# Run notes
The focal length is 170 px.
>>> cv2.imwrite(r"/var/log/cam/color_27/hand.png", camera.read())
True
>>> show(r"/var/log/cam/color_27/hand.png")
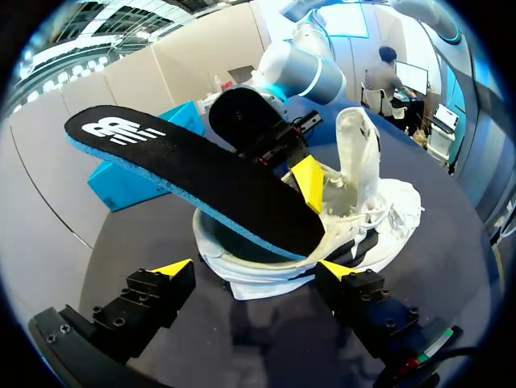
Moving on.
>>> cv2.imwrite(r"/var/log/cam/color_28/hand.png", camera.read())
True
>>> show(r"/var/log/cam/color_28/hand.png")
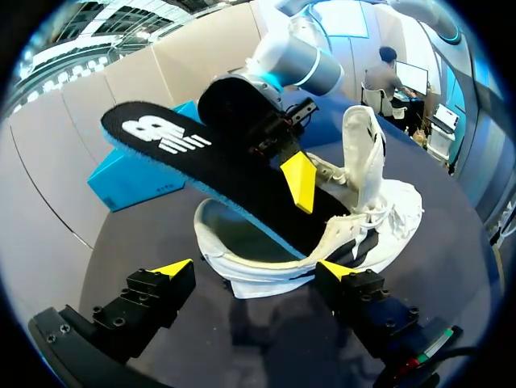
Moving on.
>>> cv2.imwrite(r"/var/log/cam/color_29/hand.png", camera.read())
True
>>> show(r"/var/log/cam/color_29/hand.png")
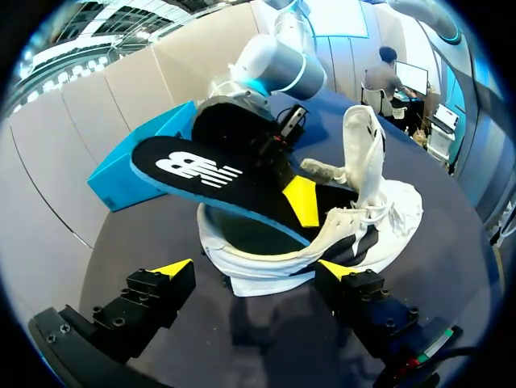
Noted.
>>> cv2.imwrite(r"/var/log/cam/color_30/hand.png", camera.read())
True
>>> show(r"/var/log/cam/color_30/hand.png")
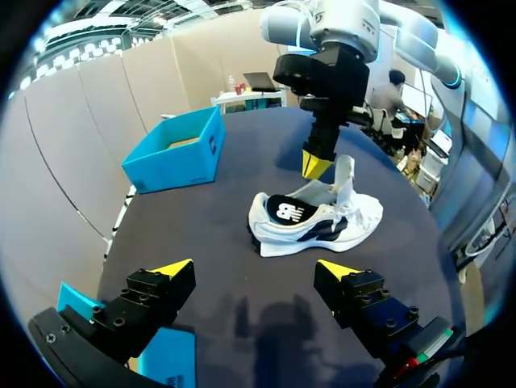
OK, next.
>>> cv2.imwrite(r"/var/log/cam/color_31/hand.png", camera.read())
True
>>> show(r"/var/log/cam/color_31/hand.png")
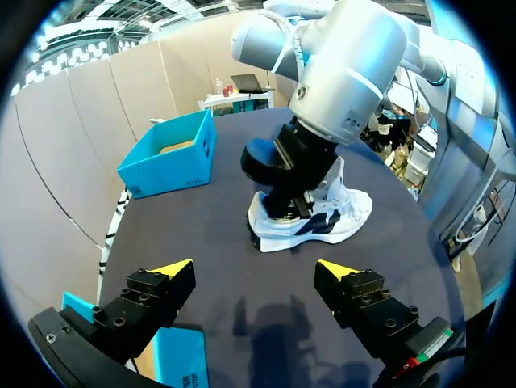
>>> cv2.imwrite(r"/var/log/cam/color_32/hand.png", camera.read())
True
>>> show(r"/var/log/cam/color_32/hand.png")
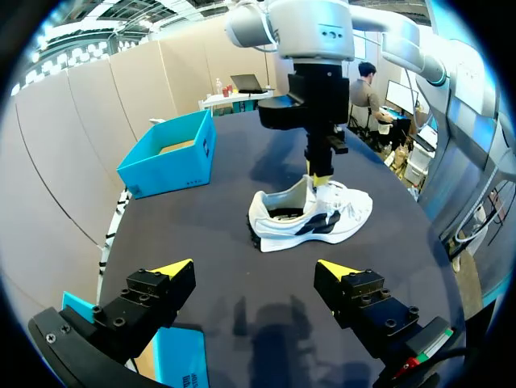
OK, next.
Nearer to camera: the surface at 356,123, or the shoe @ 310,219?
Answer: shoe @ 310,219
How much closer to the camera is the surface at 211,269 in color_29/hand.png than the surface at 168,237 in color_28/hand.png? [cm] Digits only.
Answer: 6.1
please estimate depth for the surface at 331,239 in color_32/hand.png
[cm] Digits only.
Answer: 32.4
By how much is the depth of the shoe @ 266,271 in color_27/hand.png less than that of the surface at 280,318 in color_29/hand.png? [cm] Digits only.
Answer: 3.1
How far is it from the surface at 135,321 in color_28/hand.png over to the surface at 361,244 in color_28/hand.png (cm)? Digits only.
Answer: 16.7
